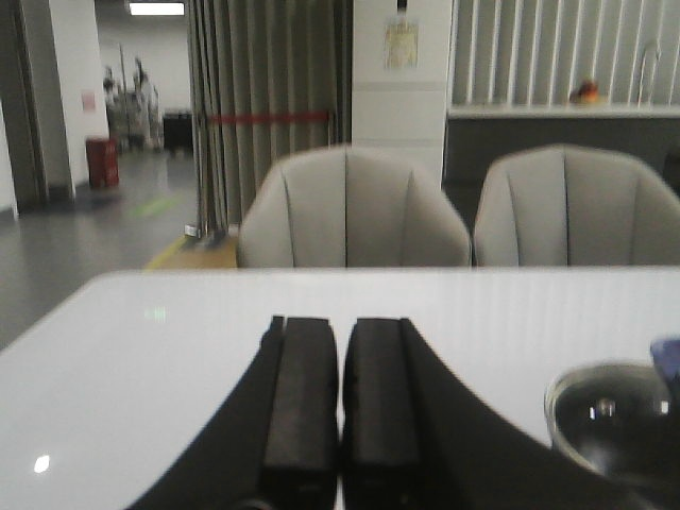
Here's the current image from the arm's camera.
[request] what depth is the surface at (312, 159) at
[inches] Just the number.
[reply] 46.2
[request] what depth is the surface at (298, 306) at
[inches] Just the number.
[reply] 28.7
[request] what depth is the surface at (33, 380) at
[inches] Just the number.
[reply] 21.3
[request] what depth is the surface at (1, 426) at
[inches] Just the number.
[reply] 18.6
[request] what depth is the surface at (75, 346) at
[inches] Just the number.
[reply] 23.4
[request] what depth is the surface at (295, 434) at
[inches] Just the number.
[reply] 3.1
